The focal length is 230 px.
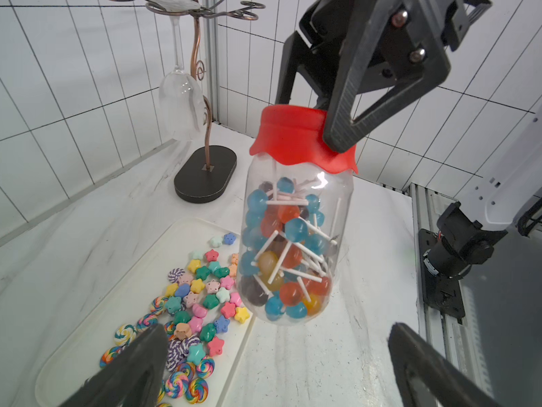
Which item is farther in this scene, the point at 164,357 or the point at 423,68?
the point at 423,68

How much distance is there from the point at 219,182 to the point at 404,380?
1.677ft

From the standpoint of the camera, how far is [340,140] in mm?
121

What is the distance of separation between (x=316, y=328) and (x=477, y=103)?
630mm

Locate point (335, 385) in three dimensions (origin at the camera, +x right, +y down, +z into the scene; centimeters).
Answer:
(9.0, 23.7, 31.5)

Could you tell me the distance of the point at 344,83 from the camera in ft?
0.373

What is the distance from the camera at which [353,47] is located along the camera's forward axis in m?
0.112

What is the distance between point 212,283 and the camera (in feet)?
1.248

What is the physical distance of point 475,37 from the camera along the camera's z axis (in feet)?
1.620

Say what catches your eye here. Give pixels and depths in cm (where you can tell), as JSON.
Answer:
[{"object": "curly metal stand", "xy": [206, 172], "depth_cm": 57.0}, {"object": "jar", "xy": [295, 246], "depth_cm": 13.7}, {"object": "wine glass", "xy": [180, 102]}]

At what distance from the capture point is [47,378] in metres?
0.277

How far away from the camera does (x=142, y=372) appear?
0.076 metres

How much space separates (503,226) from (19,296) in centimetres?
74.9

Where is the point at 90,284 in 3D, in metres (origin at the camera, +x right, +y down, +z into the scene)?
(-0.283, 0.119, 0.361)

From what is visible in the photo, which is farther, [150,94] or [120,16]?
[150,94]

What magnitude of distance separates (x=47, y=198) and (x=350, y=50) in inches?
23.38

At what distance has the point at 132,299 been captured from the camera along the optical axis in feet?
1.159

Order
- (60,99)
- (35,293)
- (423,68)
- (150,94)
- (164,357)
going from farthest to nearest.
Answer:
(150,94)
(60,99)
(35,293)
(423,68)
(164,357)
